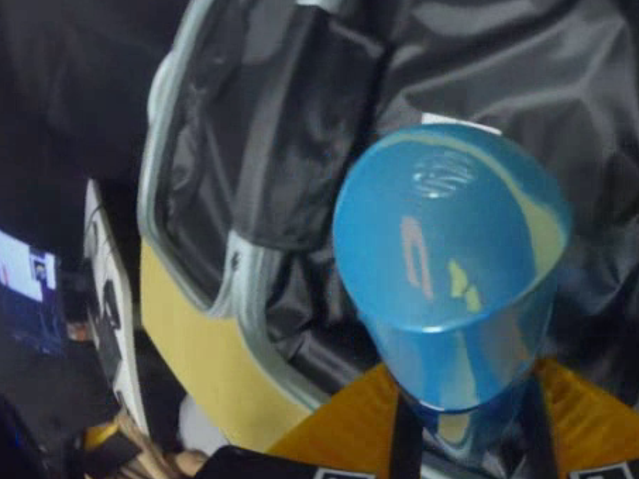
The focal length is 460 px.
measured distance the point at <628, 68> to the point at <505, 248> (millimetres)	182
measured distance the point at <364, 207> to the point at <498, 392> (millimetres)	54
measured distance the point at <447, 275> to the point at <457, 330> (millimetres)	10
the point at <505, 248> z distance from camera (millimetres)	64
